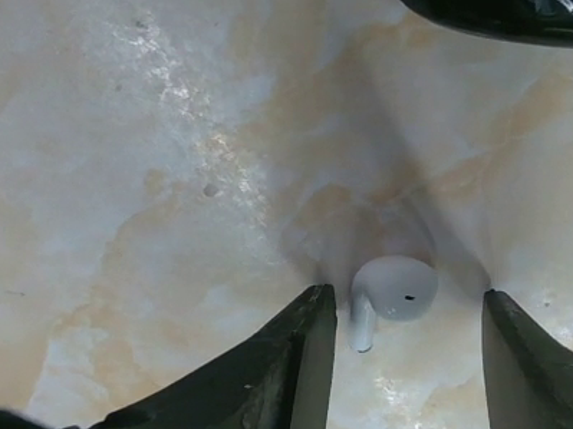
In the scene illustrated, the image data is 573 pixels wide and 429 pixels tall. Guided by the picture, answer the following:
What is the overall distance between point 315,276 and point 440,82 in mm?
55

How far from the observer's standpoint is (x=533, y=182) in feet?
0.418

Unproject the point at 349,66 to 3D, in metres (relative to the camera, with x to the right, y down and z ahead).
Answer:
(0.012, -0.028, 0.120)

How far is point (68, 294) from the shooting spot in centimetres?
16.0

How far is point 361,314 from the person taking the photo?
0.501ft

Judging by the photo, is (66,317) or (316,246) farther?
(66,317)

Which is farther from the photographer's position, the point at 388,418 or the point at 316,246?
the point at 388,418

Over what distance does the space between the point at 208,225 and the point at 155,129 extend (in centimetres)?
2.4

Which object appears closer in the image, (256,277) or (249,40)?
(249,40)

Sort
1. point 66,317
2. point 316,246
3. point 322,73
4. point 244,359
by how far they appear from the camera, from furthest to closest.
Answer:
point 66,317 > point 316,246 > point 322,73 > point 244,359

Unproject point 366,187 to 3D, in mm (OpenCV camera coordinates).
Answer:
(18, -6, 134)

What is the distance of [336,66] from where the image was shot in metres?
0.120

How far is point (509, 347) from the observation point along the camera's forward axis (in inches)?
3.90

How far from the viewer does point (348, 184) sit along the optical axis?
0.134m

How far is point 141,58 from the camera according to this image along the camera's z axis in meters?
0.125

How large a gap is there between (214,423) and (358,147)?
0.071 meters

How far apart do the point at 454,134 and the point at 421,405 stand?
0.274 feet

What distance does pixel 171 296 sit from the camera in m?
0.157

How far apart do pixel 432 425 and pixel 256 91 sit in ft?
0.356

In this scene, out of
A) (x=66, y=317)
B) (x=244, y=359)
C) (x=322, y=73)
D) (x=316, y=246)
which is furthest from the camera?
(x=66, y=317)

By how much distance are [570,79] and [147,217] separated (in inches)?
3.73

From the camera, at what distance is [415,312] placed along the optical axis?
14.9 cm

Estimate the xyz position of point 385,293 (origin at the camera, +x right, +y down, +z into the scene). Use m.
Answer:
(0.024, 0.019, 0.146)
